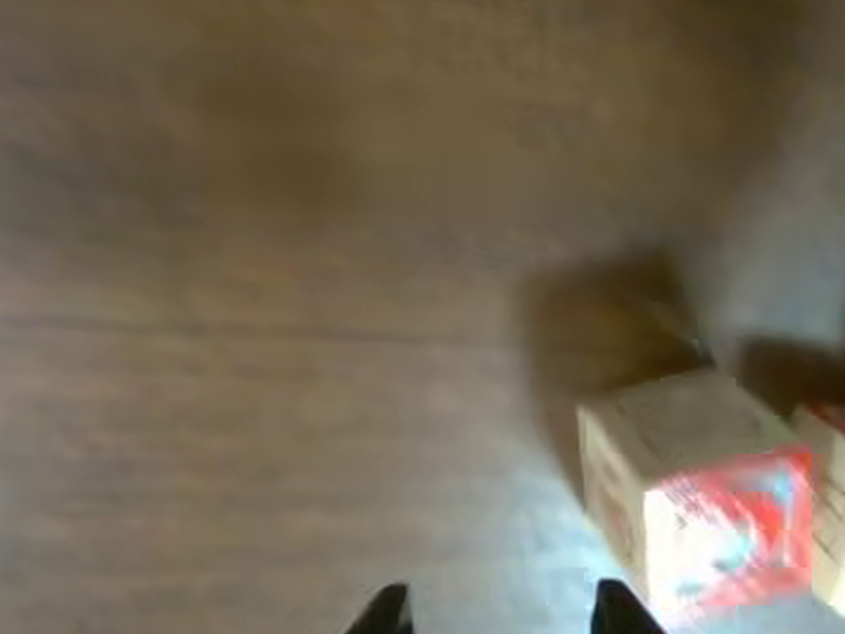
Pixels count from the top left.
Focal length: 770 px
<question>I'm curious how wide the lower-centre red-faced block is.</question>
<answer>4.1 cm</answer>
